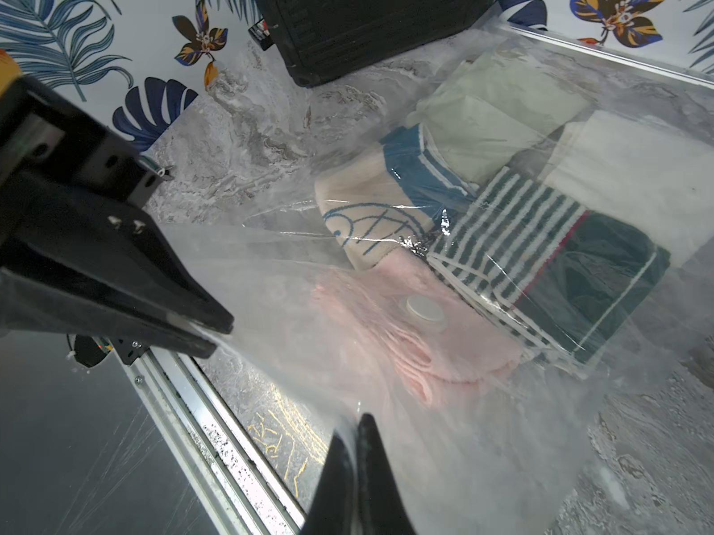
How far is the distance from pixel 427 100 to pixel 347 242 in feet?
0.880

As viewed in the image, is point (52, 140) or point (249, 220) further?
point (249, 220)

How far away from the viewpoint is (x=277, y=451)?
383mm

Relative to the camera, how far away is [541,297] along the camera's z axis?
364 mm

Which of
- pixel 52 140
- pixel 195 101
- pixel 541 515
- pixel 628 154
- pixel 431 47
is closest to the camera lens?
pixel 52 140

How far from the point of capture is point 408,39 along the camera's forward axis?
539mm

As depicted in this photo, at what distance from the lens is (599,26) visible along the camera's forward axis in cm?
44.8

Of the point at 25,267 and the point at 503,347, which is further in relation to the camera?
the point at 503,347

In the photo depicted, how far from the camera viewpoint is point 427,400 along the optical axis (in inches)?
14.02

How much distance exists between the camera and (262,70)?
62.2 cm

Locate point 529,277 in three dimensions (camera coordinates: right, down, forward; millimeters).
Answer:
(217, 11, 374)

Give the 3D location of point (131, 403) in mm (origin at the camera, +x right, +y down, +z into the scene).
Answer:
(-332, 188, 449)

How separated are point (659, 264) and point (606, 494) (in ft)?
0.802

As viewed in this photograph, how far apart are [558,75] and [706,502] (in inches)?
20.32

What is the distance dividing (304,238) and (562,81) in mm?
457

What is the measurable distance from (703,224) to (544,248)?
0.578 ft

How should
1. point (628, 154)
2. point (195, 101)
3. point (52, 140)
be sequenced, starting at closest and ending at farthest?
point (52, 140), point (628, 154), point (195, 101)

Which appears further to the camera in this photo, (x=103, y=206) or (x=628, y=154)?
(x=628, y=154)

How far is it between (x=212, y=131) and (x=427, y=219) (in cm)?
46.6

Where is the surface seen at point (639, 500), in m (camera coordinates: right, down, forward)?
(0.276, 0.211, 0.292)

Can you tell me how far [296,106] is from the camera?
0.567 metres

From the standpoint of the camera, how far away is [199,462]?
0.398m

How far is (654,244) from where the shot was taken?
0.355 meters
